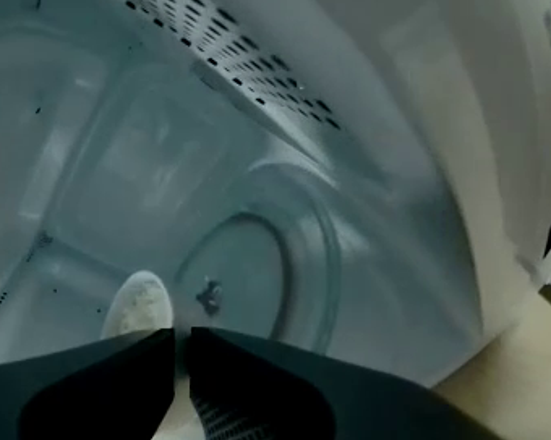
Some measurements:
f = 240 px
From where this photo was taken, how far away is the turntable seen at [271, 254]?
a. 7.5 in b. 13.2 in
a
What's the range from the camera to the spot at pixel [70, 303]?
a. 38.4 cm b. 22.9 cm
b
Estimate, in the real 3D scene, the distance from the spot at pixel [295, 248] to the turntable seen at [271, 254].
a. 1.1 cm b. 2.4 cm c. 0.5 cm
b
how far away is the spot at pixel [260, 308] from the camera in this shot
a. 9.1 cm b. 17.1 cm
b
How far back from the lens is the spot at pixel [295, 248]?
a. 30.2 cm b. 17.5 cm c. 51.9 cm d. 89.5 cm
b
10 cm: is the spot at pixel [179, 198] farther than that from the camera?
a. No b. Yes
b
